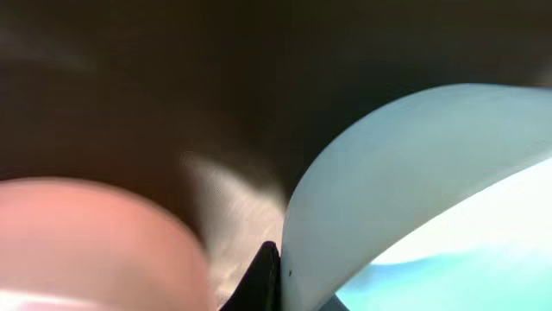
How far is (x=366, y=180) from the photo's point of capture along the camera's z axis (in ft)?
0.208

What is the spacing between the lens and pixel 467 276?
110 millimetres

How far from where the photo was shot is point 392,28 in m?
0.075

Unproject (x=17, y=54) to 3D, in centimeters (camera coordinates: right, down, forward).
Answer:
(-6.5, -2.5, 6.9)

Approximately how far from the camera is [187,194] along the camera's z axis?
0.331ft

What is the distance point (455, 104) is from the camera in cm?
6.6

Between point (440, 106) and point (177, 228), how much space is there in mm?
93

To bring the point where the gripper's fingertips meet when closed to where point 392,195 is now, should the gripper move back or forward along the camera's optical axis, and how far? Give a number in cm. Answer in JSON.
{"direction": "back", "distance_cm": 3.8}

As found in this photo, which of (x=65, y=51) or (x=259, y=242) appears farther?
(x=259, y=242)

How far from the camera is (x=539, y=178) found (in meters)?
0.095

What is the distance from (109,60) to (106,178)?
0.040m

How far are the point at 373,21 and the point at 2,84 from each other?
98 millimetres

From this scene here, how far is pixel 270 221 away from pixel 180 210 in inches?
1.38

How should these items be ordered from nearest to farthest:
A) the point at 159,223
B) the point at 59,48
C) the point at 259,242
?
the point at 59,48 < the point at 159,223 < the point at 259,242

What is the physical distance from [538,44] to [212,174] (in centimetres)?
10.8

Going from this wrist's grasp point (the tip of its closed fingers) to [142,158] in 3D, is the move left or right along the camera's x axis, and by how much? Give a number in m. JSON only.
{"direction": "left", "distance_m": 0.043}

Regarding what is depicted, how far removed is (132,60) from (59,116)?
0.093ft

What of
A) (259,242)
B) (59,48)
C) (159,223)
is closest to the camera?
(59,48)

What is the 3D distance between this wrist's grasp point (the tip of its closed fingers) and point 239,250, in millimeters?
33

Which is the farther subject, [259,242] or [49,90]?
[259,242]

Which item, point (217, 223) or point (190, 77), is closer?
point (190, 77)

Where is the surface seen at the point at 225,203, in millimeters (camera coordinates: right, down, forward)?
(-20, 18, 106)

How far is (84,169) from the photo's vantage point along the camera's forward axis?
0.089 metres

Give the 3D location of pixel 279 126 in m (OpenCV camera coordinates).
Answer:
(0.000, -0.009, 0.089)

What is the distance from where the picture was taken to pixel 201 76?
0.077 meters

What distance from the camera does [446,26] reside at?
0.076 m

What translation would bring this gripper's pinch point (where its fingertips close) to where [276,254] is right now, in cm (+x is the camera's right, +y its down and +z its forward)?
(0.0, -0.4, -0.9)
